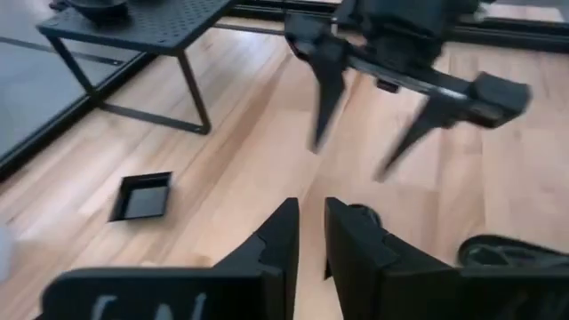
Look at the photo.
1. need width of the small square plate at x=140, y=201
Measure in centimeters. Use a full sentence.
The width of the small square plate at x=140, y=201 is 6 centimeters.
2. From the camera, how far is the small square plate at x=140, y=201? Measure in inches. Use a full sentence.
The estimated depth of the small square plate at x=140, y=201 from the camera is 13 inches.
